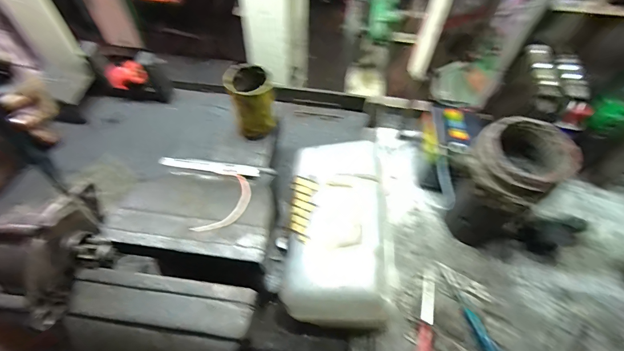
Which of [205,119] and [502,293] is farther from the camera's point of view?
[205,119]

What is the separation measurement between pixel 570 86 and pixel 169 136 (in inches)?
31.81

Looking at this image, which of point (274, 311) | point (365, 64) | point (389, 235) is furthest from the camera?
point (365, 64)

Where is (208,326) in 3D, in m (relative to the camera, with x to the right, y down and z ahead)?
(-0.106, 0.154, 0.350)

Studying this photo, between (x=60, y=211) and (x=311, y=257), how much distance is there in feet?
0.97

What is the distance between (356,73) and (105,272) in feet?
2.90

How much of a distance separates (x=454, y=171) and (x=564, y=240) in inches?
9.95

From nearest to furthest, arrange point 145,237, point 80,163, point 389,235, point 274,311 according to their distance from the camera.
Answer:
point 145,237 < point 389,235 < point 274,311 < point 80,163

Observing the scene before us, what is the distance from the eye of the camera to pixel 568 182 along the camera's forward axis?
75.4cm

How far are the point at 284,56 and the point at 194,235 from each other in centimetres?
67.6

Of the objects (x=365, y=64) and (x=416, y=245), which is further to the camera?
(x=365, y=64)

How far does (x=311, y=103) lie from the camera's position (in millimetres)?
888

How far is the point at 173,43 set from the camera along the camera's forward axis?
1494 millimetres

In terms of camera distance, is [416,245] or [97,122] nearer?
[416,245]

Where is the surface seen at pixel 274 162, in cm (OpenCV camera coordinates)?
(-9.2, -3.2, 82.7)

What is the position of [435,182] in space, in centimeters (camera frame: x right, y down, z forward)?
(24.2, 1.4, 67.1)

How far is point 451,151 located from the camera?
2.005ft

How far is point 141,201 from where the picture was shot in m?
0.44

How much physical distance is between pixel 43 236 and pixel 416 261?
562 mm

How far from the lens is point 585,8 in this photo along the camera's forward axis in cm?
49.4

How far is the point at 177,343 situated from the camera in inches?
13.83

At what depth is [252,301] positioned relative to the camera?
1.206 feet

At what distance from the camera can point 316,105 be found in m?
0.89
